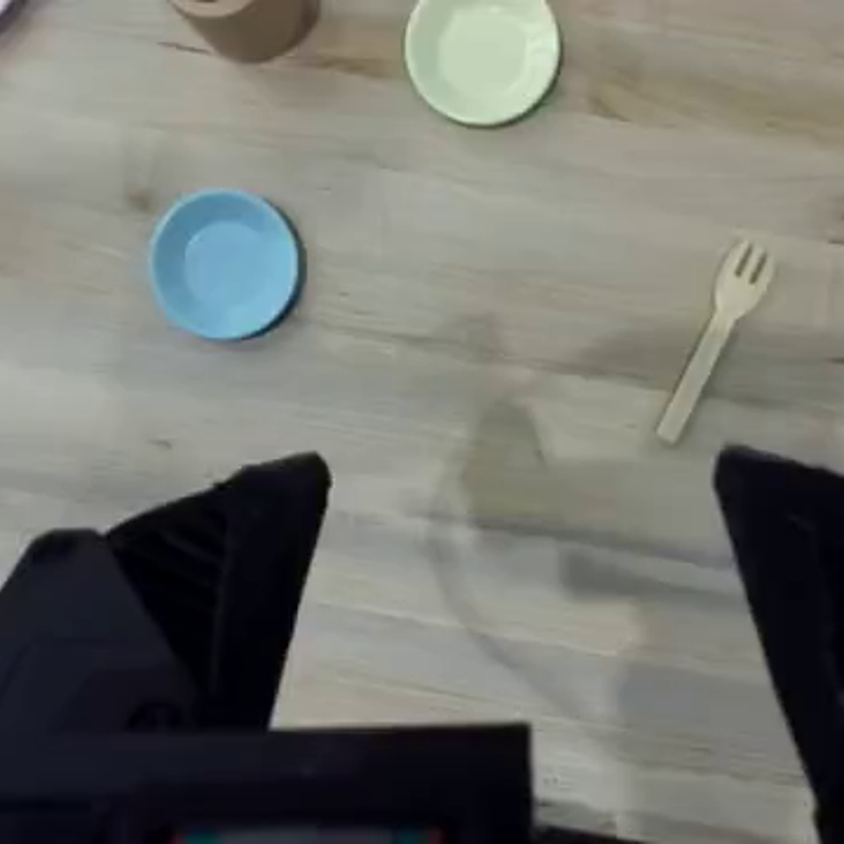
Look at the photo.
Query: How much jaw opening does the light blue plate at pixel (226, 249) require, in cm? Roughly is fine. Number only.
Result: 8
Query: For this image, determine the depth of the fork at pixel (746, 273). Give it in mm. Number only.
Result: 448
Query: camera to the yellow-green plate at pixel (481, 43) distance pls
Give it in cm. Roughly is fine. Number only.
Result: 45
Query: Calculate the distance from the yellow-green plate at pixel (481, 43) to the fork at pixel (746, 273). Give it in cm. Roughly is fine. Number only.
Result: 18
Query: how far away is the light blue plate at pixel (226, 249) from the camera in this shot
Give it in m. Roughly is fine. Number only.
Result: 0.45
